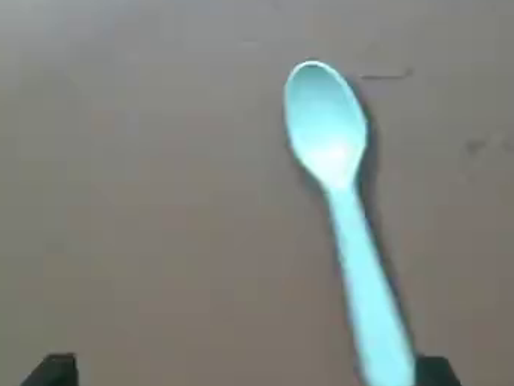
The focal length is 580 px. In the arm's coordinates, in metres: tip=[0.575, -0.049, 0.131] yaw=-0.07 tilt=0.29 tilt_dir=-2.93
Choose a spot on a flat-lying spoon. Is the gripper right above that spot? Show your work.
Flat-lying spoon: pixel (344, 219)
Spot straight below the gripper: (340, 225)
Error right in the picture ≈ 0.002 m
Error up in the picture ≈ 0.003 m
Picture right, in the arm's axes = (cos(yaw), sin(yaw)) = (cos(-0.07), sin(-0.07)) = (0.998, -0.070)
Picture up, in the arm's axes = (-sin(yaw), cos(yaw)) = (0.070, 0.998)
Move = error right · picture right + error up · picture up = 0.002 · (0.998, -0.070) + 0.003 · (0.070, 0.998) = (0.002, 0.003) m
Goal = tip + move = (0.575, -0.049) + (0.002, 0.003) = (0.577, -0.046) m
Distance to move = √(0.002² + 0.003²) = 0.004 m
Lined up (within 0.02 m)? 0.004 < 0.02, so yes
